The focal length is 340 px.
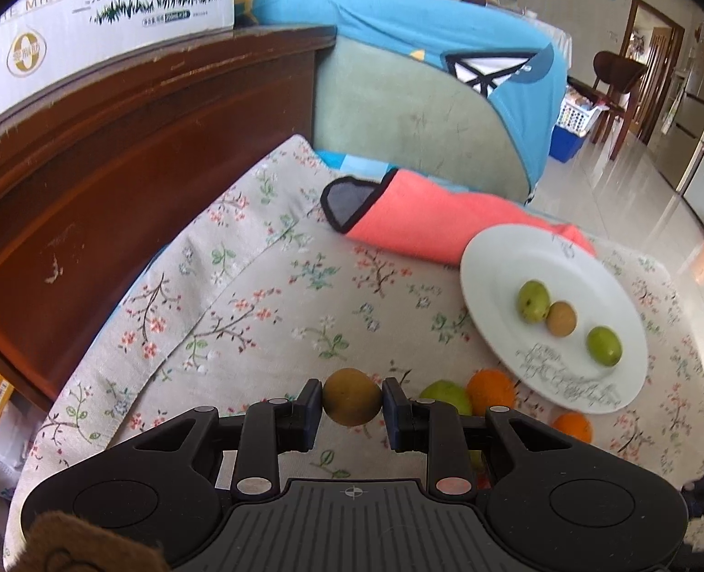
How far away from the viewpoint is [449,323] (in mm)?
251

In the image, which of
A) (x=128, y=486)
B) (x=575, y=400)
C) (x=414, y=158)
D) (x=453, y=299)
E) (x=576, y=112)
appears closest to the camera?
(x=128, y=486)

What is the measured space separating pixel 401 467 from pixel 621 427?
18.5cm

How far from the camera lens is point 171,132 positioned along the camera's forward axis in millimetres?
211

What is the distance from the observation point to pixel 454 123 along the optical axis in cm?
38.5

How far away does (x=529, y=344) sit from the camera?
234 millimetres

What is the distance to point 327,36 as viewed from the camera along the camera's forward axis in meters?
0.34

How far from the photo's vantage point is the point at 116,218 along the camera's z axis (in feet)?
0.63

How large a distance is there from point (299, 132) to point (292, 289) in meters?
0.25

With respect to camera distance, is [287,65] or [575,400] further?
[287,65]

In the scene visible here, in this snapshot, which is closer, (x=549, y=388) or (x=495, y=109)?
(x=549, y=388)

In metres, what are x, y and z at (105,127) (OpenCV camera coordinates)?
(-0.151, -0.100, 0.152)

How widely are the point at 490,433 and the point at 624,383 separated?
0.23 m

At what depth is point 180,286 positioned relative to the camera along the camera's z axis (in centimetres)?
22.7

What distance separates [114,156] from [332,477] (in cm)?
24.0

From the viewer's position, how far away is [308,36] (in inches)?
11.71

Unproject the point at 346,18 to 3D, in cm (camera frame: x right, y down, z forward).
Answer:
(-0.7, -34.2, 33.6)

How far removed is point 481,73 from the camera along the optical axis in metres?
0.33

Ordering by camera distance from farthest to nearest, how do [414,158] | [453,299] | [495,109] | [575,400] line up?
[414,158], [495,109], [453,299], [575,400]

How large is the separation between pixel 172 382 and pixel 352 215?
213 mm

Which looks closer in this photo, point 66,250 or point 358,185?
point 66,250

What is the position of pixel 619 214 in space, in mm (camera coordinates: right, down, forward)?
(1240, -354, 1202)
